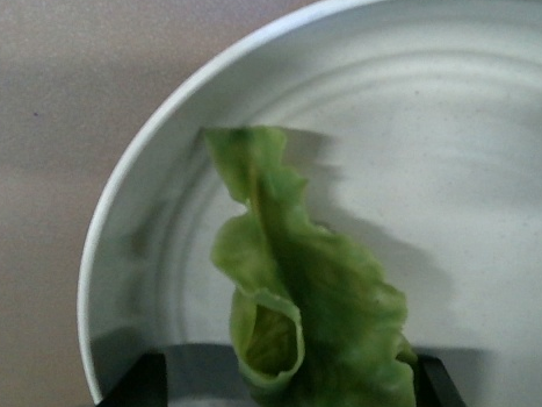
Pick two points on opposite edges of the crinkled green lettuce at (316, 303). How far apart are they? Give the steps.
Actual size ≈ 4.2 cm
Opposite edges: (231, 324), (389, 286)
Apparent size = √((389 - 231)² + (324 - 286)²) = 163 px
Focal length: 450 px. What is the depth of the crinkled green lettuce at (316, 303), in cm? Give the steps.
Distance from the camera = focal length × actual size / apparent size = 450 × 4.2 / 163 = 11.6 cm
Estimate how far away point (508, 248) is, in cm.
12.6
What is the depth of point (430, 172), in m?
0.12
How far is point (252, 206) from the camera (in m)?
0.12
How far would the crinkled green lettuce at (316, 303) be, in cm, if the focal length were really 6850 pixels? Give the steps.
Distance from the camera = focal length × actual size / apparent size = 6850 × 4.2 / 163 = 176.5 cm
